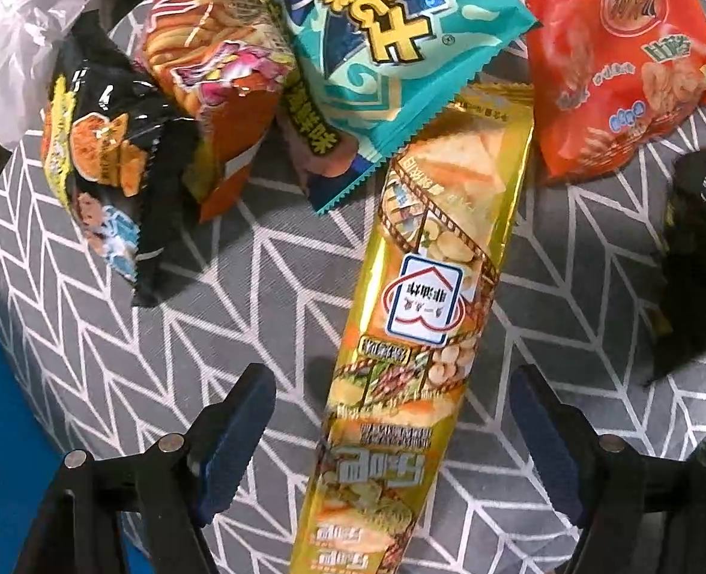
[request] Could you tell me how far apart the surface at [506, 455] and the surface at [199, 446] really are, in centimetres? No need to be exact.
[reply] They're about 12 cm apart.
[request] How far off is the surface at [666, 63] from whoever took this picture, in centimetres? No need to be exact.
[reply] 9 cm or so.
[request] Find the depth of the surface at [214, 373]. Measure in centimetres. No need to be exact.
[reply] The depth is 14 cm.
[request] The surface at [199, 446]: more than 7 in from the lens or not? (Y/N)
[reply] N
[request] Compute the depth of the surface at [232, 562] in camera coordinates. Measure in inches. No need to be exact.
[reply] 6 in or so.
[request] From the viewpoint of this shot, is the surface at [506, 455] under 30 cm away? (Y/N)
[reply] Y
